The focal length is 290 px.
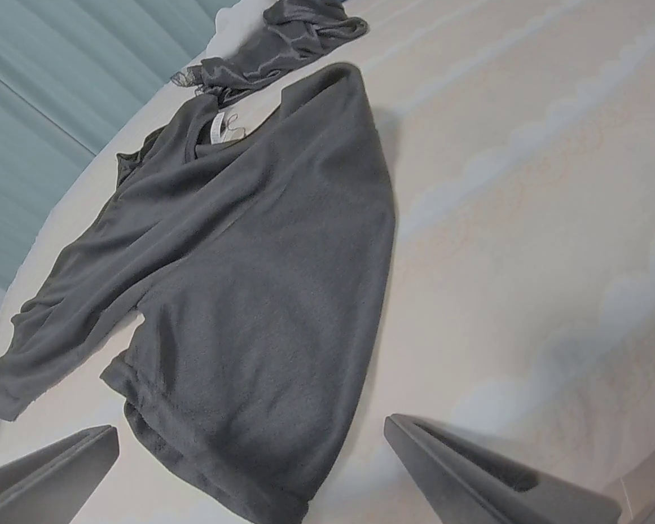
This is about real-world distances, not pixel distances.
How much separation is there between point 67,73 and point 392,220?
1819 millimetres

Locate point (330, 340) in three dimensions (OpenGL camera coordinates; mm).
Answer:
(2, -29, -108)

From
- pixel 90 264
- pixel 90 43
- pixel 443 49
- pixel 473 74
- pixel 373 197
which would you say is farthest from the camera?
pixel 90 43

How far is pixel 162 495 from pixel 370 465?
0.335 feet

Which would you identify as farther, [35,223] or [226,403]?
[35,223]

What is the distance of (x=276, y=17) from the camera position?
0.279 m

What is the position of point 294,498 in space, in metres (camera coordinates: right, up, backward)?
(-0.006, -0.081, -0.082)

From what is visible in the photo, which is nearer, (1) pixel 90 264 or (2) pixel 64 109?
(1) pixel 90 264

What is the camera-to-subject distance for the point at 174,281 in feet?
0.514

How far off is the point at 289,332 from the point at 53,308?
0.381 m

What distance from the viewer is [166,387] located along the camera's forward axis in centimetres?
11.5

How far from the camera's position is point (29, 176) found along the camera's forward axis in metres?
1.150

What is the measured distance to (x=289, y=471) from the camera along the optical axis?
0.283 feet

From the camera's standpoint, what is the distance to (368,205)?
0.137 metres

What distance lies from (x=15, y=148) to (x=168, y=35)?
44.18 inches

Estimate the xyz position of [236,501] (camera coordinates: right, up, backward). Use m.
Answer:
(-0.028, -0.088, -0.084)

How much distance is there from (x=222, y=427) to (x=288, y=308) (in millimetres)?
57

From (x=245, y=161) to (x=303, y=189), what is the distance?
0.053 meters

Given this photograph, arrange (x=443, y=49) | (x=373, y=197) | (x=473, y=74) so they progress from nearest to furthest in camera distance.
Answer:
(x=373, y=197) → (x=473, y=74) → (x=443, y=49)

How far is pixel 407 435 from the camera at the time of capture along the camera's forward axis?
0.248 ft

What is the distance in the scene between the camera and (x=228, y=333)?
0.127 meters

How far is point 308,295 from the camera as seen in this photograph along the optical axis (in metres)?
0.123
